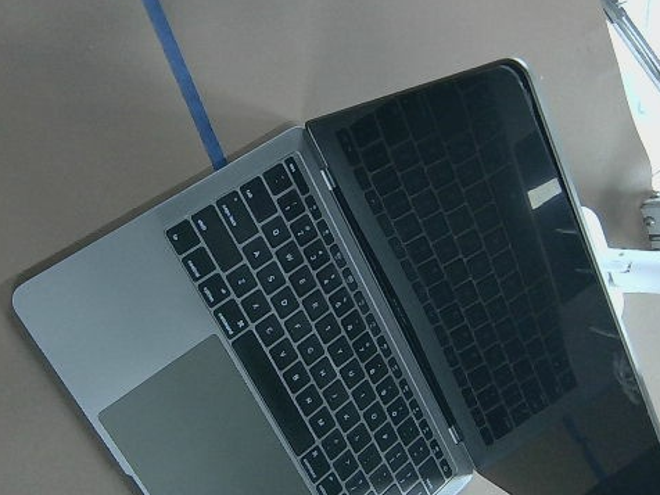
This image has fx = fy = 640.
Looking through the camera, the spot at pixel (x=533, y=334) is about 33.9 cm away.
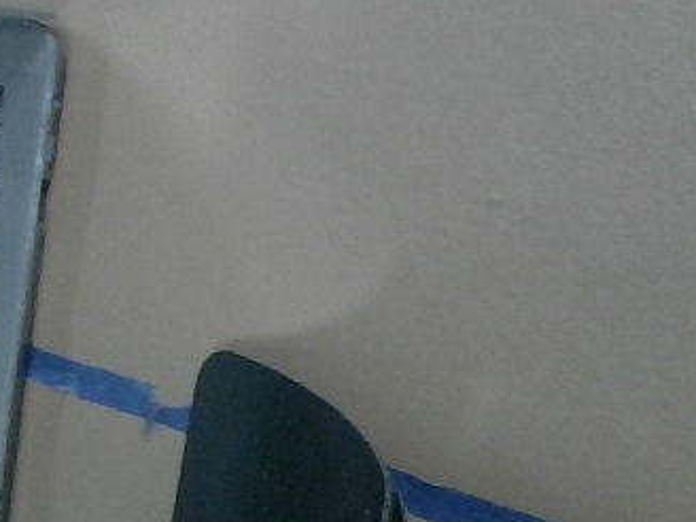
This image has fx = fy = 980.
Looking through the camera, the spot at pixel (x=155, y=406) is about 26.5 cm away.
